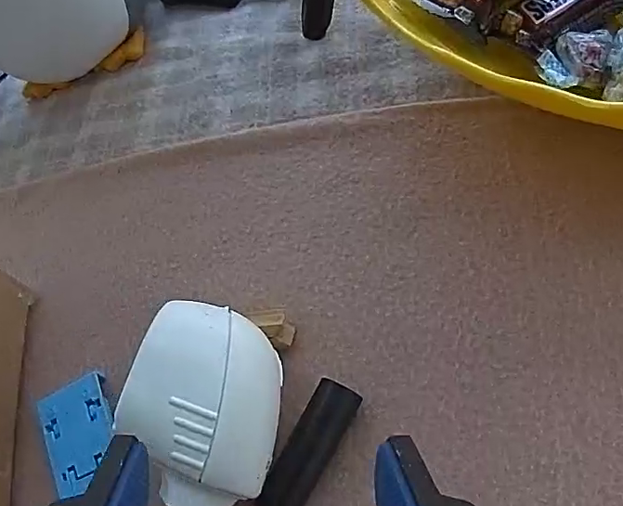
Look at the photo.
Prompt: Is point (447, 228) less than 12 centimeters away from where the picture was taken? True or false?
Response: false

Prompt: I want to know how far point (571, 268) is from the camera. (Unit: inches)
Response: Close to 7.9 inches.

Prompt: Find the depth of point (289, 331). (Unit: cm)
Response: Roughly 22.1 centimeters.

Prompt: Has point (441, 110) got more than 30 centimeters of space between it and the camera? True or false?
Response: false

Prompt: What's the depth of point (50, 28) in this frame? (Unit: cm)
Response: It's about 31.7 centimeters away.

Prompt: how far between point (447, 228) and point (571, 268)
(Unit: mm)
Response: Around 52 millimeters, point to point.

